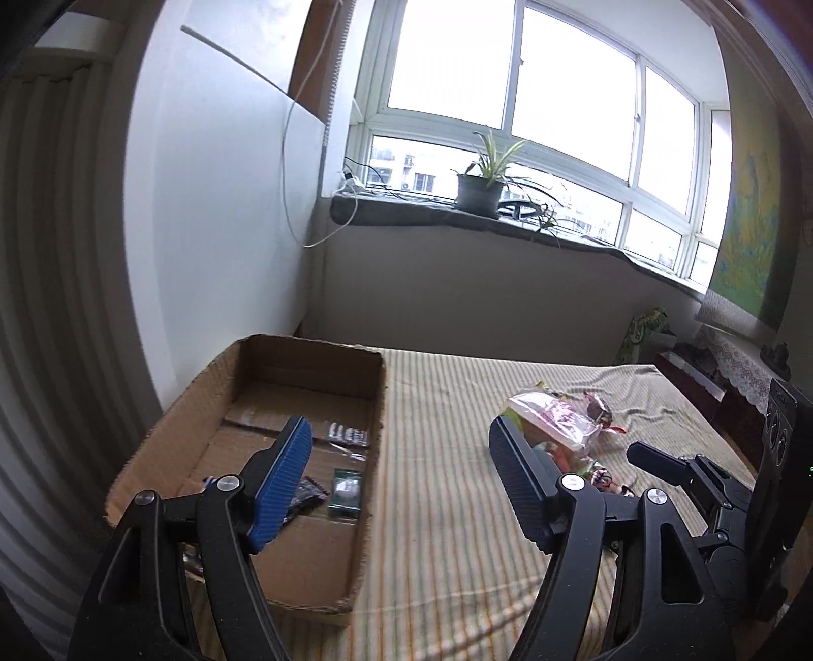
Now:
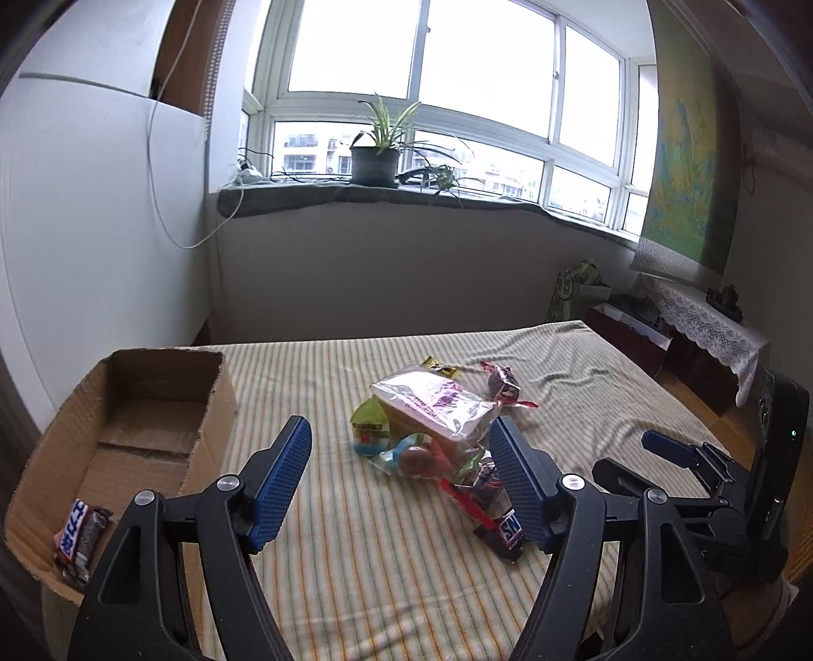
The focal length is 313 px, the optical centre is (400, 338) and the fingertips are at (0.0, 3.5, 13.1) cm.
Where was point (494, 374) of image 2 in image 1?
[593, 403]
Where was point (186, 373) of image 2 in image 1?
[333, 367]
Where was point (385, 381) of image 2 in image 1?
[519, 397]
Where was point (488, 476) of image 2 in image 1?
[597, 482]
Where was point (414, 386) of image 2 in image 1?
[540, 403]
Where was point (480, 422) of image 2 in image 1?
[588, 438]
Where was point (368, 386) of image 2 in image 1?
[493, 400]
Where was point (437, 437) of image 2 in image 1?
[561, 446]
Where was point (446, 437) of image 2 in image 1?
[567, 447]
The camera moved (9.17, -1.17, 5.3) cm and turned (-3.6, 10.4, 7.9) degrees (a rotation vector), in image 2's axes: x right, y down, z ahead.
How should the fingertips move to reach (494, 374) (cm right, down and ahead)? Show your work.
Match in image 1: (593, 403)
Lens distortion: too large to triangulate
Depth ≈ 35.4 cm
Right of the camera ≈ 11.0 cm
Down from the camera ≈ 4.3 cm
From the fingertips = (right, down, depth) − fingertips = (11.0, 4.3, 35.4) − (0.0, 3.5, 13.1) = (11.0, 0.8, 22.3) cm
Between the fingers? no
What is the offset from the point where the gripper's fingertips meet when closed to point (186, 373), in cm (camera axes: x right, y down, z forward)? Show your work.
Match in image 1: (333, 367)
Lens distortion: too large to triangulate
Depth ≈ 26.3 cm
Right of the camera ≈ -21.8 cm
Down from the camera ≈ 3.6 cm
From the fingertips = (right, down, depth) − fingertips = (-21.8, 3.6, 26.3) − (0.0, 3.5, 13.1) = (-21.8, 0.1, 13.2) cm
Between the fingers? no
